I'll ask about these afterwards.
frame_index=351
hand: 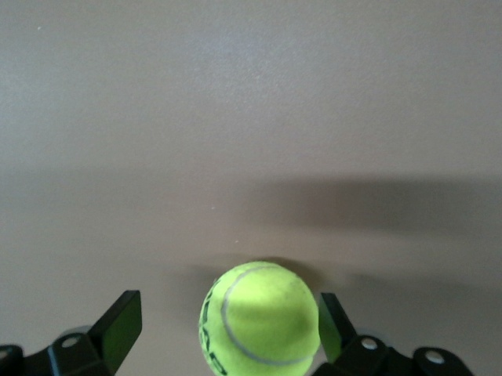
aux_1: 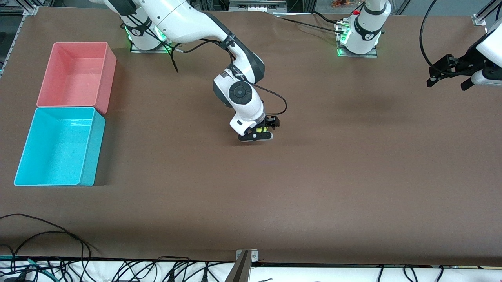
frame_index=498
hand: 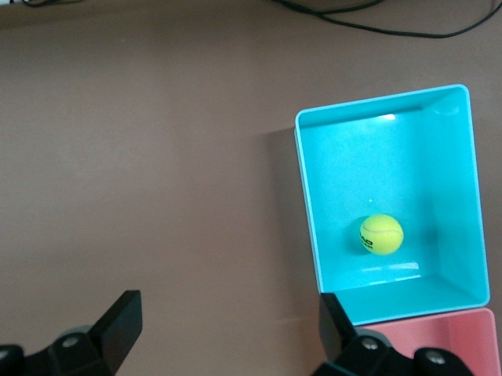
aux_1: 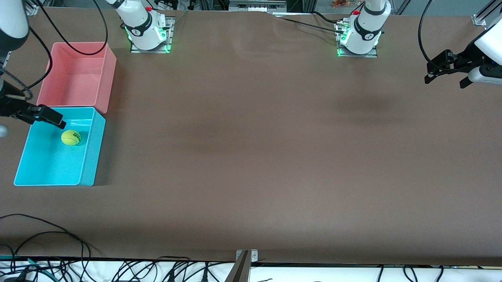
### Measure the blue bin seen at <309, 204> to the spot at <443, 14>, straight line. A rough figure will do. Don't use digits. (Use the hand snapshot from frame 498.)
Forty centimetres

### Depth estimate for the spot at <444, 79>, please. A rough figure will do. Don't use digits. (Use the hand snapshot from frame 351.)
Fifteen centimetres

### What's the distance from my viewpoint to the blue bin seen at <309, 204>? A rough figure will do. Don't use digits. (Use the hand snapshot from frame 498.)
Forty-three centimetres

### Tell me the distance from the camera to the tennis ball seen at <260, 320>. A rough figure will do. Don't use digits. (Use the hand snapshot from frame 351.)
Sixteen centimetres

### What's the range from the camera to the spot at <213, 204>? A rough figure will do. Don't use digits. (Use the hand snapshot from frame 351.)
Nineteen centimetres

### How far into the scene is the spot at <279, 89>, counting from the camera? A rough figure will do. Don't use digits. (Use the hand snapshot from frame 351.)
Seventeen centimetres

